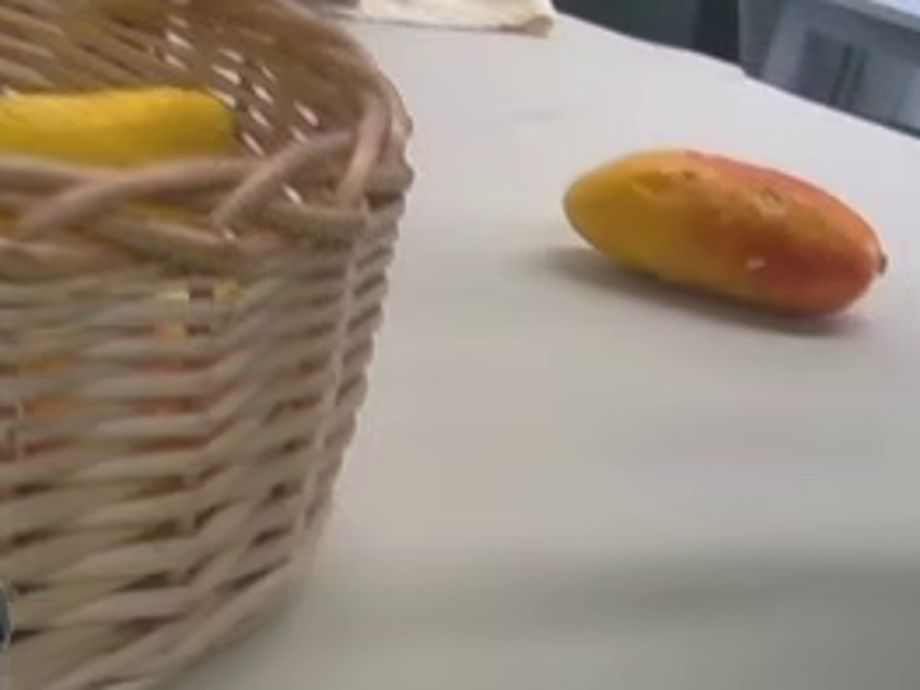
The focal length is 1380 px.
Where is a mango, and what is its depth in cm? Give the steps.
Location: (725, 232)
Endpoints: (571, 184), (880, 273)
Span in pixels = √((880 - 571)² + (273 - 184)²) = 322 px
Physical span ≈ 11.0 cm
Distance = focal length · physical span / span in pixels = 1380 · 11.0 / 322 = 47.1 cm
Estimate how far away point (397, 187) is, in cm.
23.5
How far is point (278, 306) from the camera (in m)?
0.213
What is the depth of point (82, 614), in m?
0.220
